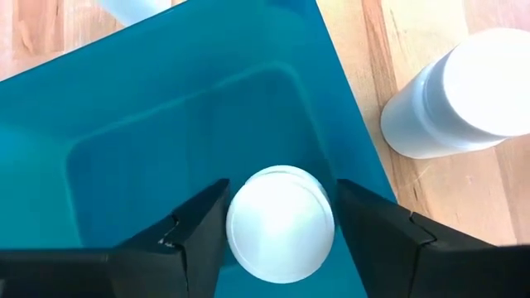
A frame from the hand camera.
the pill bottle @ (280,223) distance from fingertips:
2.2 cm
